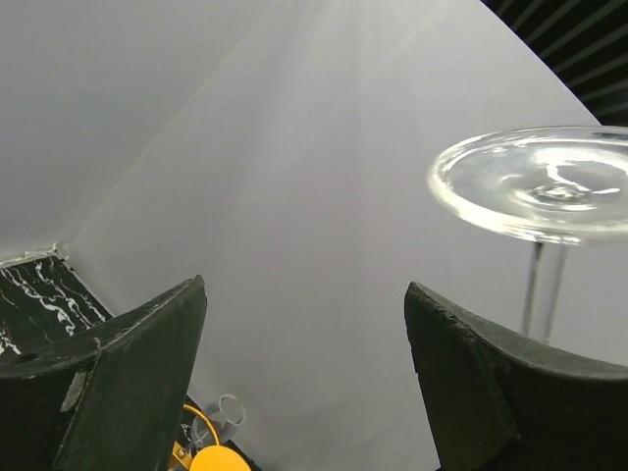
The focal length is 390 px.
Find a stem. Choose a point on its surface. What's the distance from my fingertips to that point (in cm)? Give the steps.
Where the fingertips would meet: pixel (302, 287), depth ~ 14.9 cm
Stem: pixel (548, 257), depth ~ 68.9 cm
Ahead = object depth - fingertip depth = 68.9 - 14.9 = 54.0 cm
Right of the fingertips ~ 43.8 cm
Down from the fingertips ~ 1.6 cm
Total distance = sqrt(ahead**2 + right**2 + down**2) = sqrt(54.0**2 + 43.8**2 + 1.6**2) = 69.5 cm
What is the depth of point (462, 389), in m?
0.09
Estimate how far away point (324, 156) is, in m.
0.75
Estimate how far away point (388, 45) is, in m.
0.70
